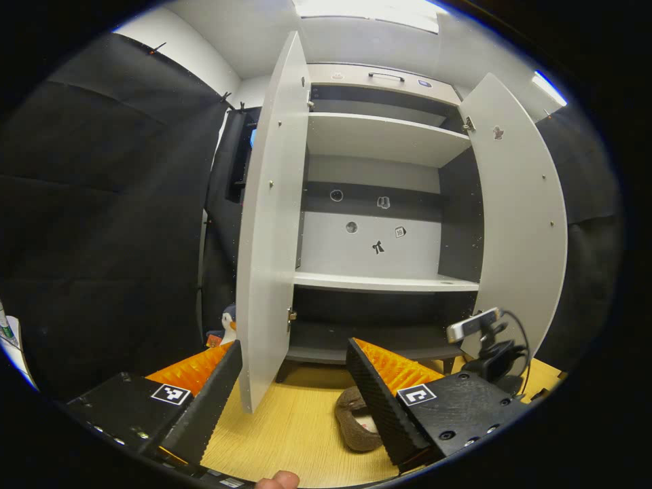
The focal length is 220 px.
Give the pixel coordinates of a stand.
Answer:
[491, 346]

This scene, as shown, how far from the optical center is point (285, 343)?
15.77 inches

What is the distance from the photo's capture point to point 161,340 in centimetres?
70.4

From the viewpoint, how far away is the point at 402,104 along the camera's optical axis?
1.839 feet

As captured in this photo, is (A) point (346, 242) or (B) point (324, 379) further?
(A) point (346, 242)

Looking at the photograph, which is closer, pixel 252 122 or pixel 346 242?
pixel 346 242

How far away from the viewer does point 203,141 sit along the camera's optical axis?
907 millimetres

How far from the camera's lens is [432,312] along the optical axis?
692 mm

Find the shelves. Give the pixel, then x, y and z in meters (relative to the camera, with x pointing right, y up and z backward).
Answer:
(382, 280), at (0.130, -0.092, -0.475)

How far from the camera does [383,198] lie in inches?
29.93

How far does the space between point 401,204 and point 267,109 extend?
0.648m

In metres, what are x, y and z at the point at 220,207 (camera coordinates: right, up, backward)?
(-0.547, 0.225, -1.026)

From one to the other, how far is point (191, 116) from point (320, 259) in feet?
3.390

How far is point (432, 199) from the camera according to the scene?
759 mm

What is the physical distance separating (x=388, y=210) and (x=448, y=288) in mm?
413

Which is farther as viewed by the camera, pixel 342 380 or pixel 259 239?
pixel 342 380

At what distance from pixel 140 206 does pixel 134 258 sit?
23.8 cm

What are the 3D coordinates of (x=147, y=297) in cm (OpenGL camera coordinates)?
(-73.3, -25.0, -65.1)

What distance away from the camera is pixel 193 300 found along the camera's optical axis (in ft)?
3.115
